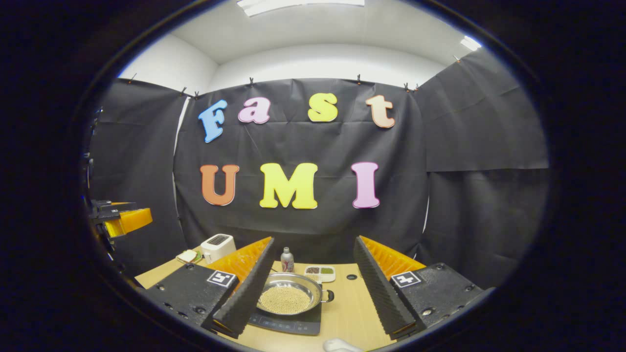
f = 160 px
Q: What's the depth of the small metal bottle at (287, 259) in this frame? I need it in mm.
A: 656 mm.
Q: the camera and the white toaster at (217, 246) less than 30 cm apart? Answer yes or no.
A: No.
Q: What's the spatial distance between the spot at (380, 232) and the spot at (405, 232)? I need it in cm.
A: 18.3 cm.
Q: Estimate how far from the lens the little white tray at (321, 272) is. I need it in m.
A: 0.691 m.
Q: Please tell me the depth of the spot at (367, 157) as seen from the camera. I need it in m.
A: 0.923 m.
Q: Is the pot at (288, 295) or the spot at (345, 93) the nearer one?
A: The pot at (288, 295).
